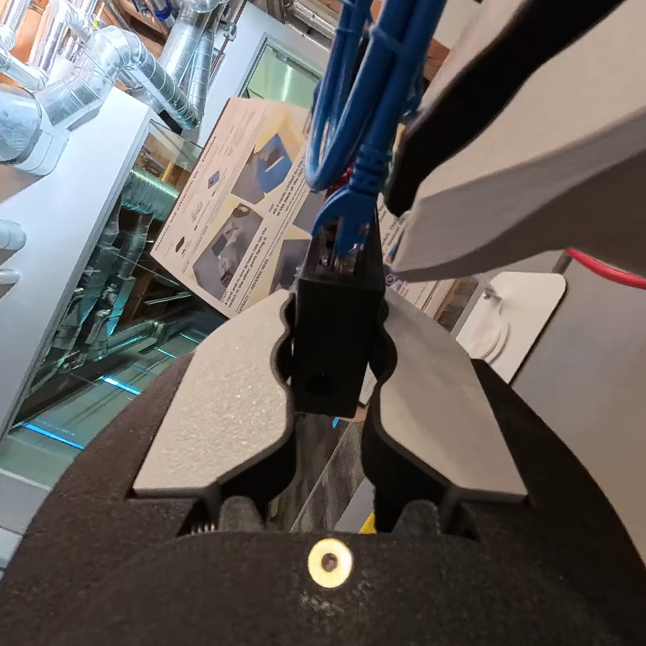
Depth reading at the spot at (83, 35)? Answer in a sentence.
The spot at (83, 35) is at a depth of 2212 mm.
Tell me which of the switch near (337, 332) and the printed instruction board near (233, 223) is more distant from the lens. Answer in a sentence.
Of the two, the switch near (337, 332) and the printed instruction board near (233, 223), the farther is the printed instruction board.
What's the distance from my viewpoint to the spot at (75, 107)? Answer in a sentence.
The depth of the spot at (75, 107) is 2292 mm.
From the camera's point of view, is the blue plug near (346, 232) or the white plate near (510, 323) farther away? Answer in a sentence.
Between the white plate near (510, 323) and the blue plug near (346, 232), the object deeper in the scene is the white plate.
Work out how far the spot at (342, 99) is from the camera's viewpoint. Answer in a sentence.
The distance between the lens and the spot at (342, 99) is 98 mm.
